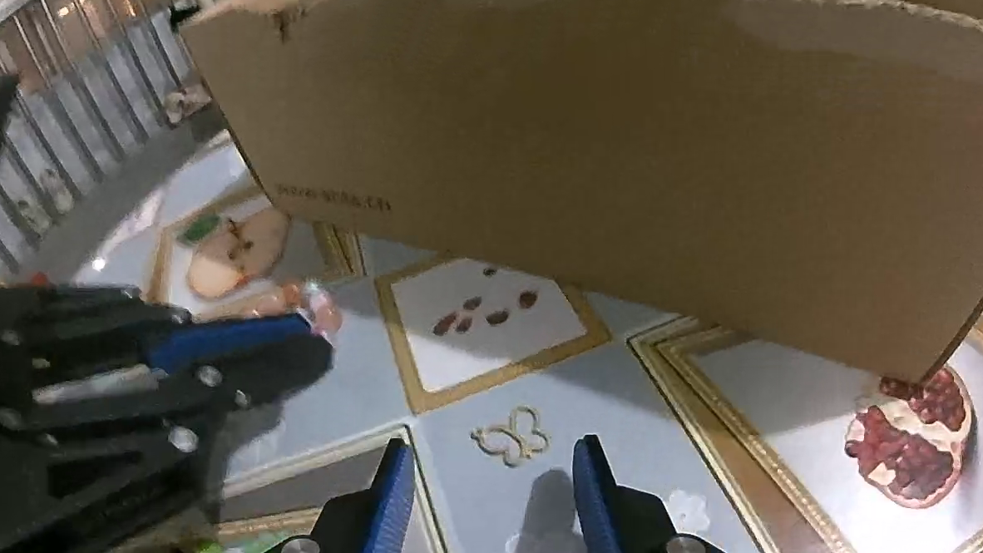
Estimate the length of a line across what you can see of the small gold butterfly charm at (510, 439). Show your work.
Physical size ≈ 1.8 cm
Opposite edges: (486, 453), (540, 424)
Size in pixels = √((540 − 486)² + (453 − 424)²) = 61 px
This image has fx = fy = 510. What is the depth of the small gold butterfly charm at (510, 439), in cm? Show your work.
Depth = focal length × physical size ÷ size in pixels = 510 × 1.8 ÷ 61 = 15.0 cm
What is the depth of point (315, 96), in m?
0.16
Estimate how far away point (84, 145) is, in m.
1.66
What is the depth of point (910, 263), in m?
0.10
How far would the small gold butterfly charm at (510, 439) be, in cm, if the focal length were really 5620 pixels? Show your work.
Depth = focal length × physical size ÷ size in pixels = 5620 × 1.8 ÷ 61 = 165.8 cm
